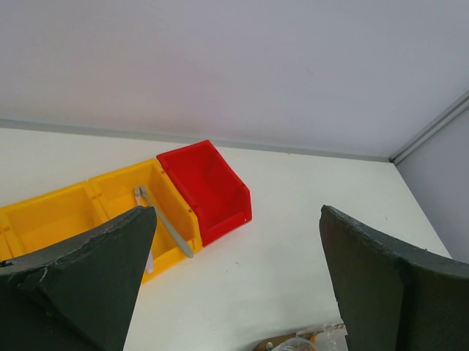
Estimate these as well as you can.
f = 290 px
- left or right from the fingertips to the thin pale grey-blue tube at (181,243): left
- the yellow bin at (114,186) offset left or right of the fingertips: left by 20.7 centimetres
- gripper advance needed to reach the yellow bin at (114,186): 21.5 centimetres
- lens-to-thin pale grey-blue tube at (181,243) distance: 46.5 centimetres
